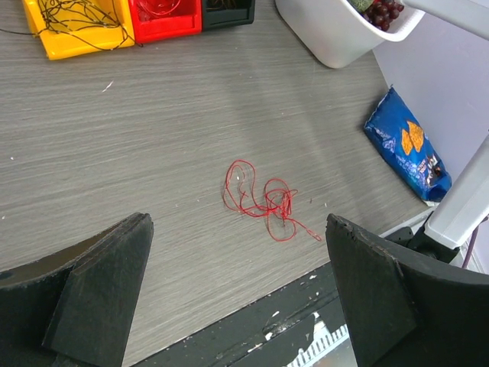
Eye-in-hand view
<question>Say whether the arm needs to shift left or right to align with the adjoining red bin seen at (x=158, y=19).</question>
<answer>left</answer>
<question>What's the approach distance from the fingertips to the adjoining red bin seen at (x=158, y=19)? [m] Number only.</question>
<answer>0.40</answer>
